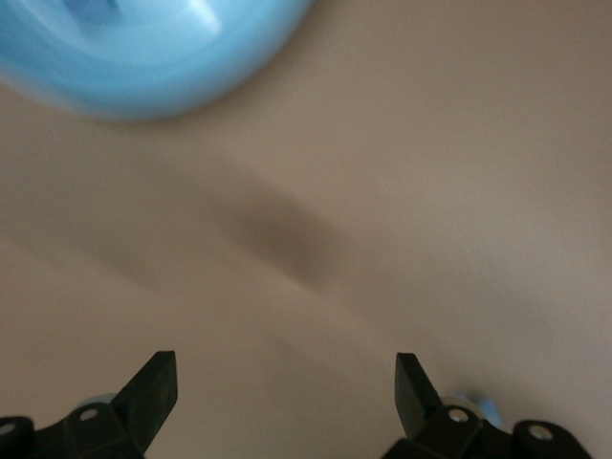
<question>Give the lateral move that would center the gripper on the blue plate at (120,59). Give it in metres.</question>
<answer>0.081 left</answer>
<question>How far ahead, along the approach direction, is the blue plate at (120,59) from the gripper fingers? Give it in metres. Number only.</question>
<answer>0.026</answer>
